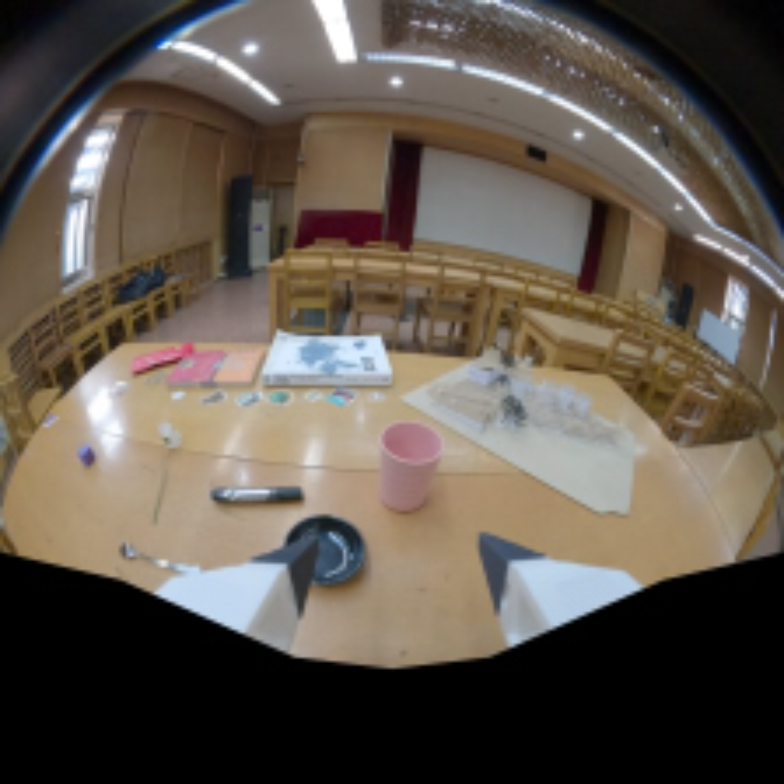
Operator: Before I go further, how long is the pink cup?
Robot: 11.3 cm
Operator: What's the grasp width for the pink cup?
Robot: 6.2 cm
